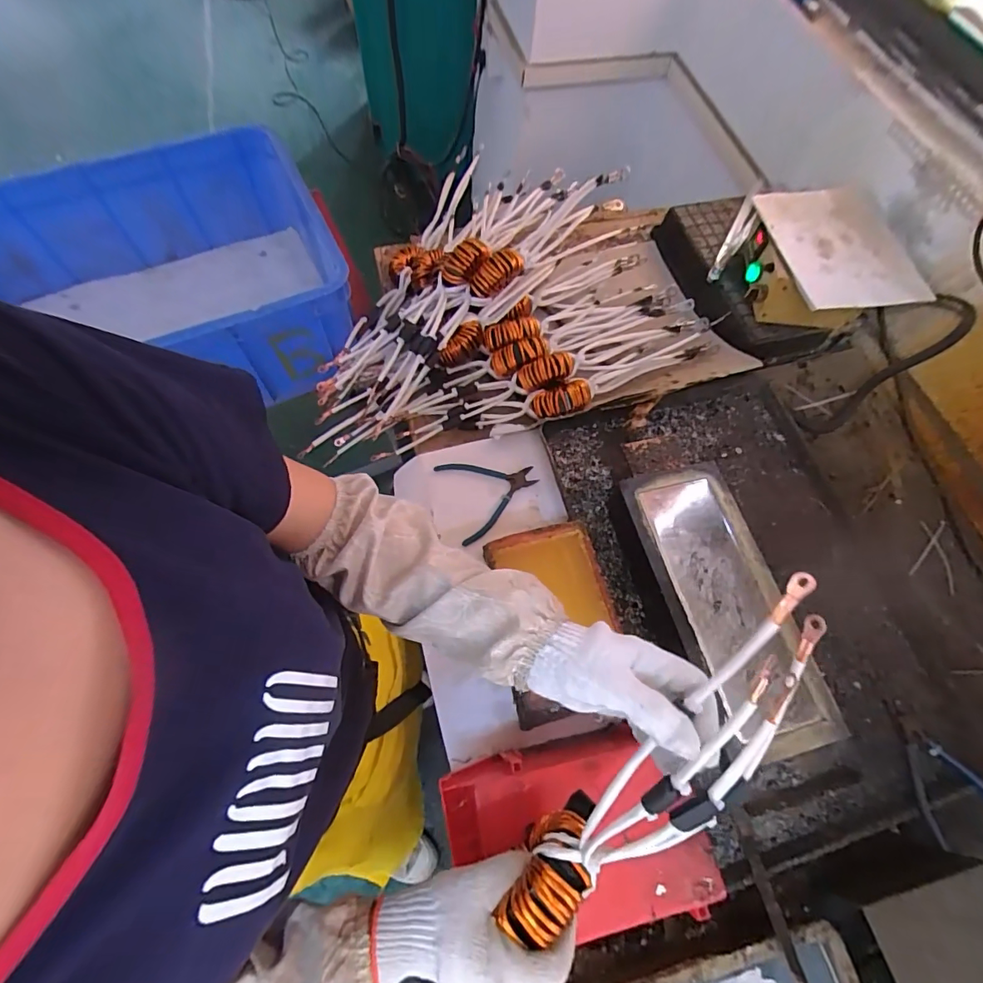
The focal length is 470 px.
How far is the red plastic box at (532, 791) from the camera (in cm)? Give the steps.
Edges: (445, 831), (661, 776)
True size parallel to the image plane ~ 22.6 cm
Apparent size = sqrt((661 - 445)**2 + (831 - 776)**2) = 223 px
Distance from the camera = focal length * true size / apparent size = 470 * 22.6 / 223 = 47.6 cm
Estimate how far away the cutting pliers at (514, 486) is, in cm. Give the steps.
Edges: (433, 470), (532, 470)
True size parallel to the image plane ~ 14.4 cm
Apparent size = 532 - 433 = 99 px
Distance from the camera = focal length * true size / apparent size = 470 * 14.4 / 99 = 68.4 cm
